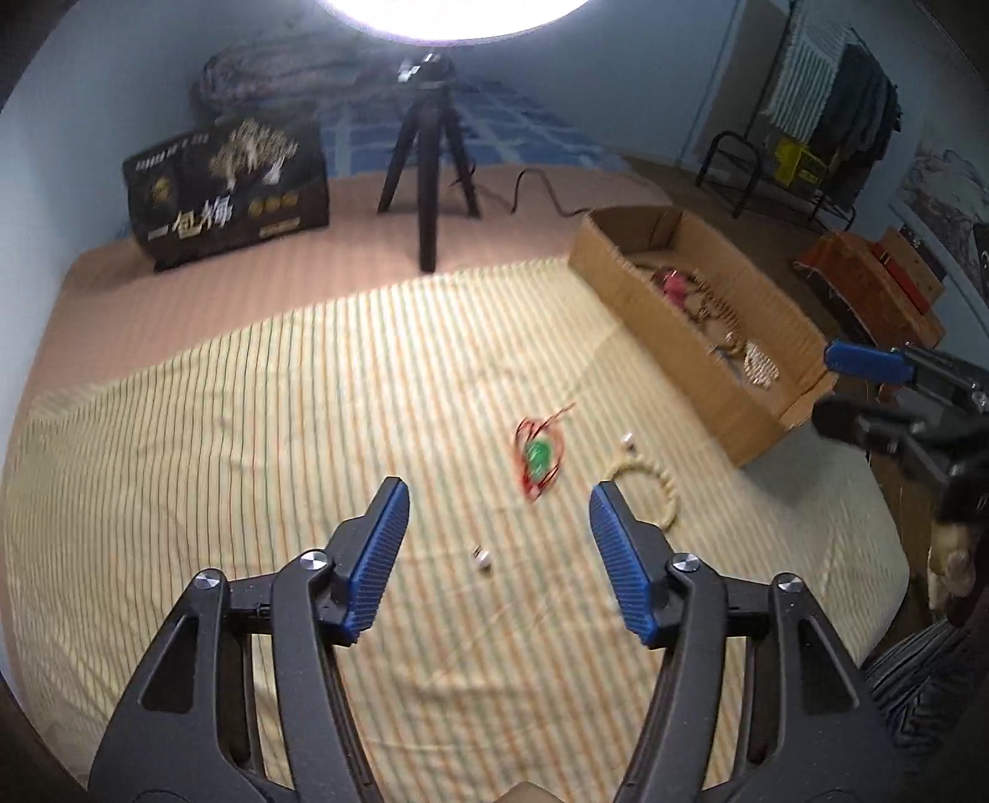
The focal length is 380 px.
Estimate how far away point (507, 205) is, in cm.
43.3
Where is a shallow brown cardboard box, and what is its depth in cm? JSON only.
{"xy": [747, 416], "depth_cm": 22.7}
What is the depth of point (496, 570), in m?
0.197
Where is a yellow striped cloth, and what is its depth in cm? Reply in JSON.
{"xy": [232, 456], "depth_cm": 20.7}
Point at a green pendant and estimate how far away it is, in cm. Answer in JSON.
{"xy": [537, 453], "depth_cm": 24.0}
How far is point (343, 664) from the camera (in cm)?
15.2
